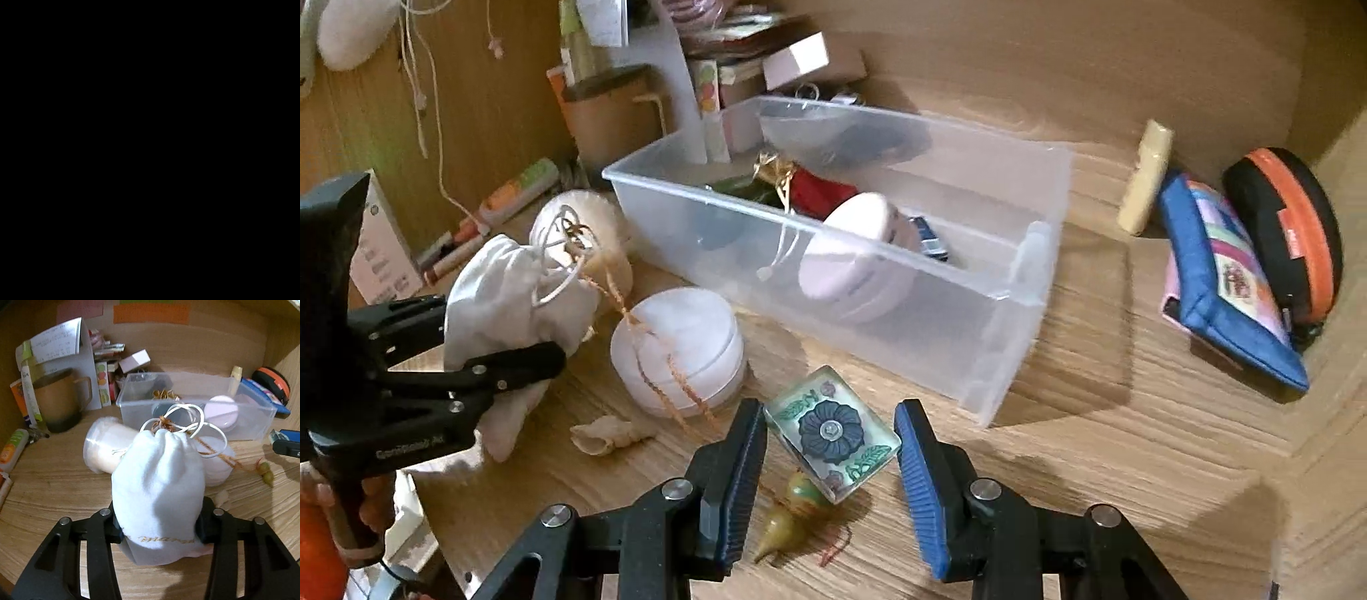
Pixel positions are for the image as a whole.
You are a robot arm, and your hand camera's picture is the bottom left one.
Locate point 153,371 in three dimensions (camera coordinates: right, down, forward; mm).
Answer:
(7, -232, 375)

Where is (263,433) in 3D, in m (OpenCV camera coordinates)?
(0.213, -0.032, 0.204)

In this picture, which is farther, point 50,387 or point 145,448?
point 50,387

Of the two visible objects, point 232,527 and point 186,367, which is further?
point 186,367

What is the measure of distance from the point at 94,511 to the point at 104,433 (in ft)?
0.282

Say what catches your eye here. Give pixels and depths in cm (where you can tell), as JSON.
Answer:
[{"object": "fallen cup", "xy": [107, 448], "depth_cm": 13.2}, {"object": "brown mug", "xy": [61, 399], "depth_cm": 21.1}, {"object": "clear plastic bin", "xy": [250, 429]}, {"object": "white drawstring pouch", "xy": [158, 484], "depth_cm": 7.4}]

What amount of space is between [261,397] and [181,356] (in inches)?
10.34

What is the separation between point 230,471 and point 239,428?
0.326ft

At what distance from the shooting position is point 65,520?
0.068 meters

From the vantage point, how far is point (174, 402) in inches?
6.42

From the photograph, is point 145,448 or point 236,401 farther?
point 236,401

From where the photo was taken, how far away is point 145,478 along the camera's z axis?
0.246 feet

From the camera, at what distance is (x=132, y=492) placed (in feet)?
0.241

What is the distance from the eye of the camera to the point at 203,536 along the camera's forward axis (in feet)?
0.204

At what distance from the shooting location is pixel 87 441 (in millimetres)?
135

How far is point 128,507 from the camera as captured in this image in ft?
0.236

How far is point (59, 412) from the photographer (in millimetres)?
225
